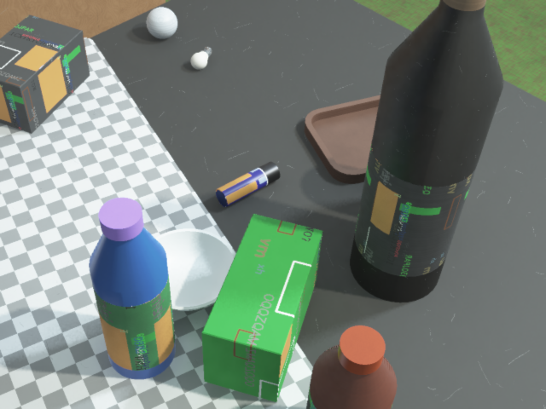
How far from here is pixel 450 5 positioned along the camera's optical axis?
50.4 cm

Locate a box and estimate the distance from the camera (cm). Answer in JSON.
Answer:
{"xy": [261, 308], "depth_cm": 59.2}

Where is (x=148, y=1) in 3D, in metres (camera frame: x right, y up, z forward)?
(-0.232, 0.381, 1.390)

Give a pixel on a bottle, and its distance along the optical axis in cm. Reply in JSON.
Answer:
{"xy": [132, 292], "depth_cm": 53.9}

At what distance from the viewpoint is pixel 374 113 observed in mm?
881

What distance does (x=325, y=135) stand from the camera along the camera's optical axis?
851mm

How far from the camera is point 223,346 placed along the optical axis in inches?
22.78

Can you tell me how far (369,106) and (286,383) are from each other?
384 millimetres

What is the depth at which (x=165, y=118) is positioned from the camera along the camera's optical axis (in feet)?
2.831

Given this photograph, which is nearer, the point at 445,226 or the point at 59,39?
the point at 445,226

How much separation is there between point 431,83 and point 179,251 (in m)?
0.305

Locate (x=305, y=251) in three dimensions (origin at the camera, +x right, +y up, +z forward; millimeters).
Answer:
(28, -40, 633)

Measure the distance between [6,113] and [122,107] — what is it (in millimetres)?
128

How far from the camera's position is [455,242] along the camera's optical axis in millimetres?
751

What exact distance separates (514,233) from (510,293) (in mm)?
79

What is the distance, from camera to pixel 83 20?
51.20 inches

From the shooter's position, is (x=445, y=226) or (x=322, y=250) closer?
(x=445, y=226)

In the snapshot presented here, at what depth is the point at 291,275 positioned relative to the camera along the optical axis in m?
0.615
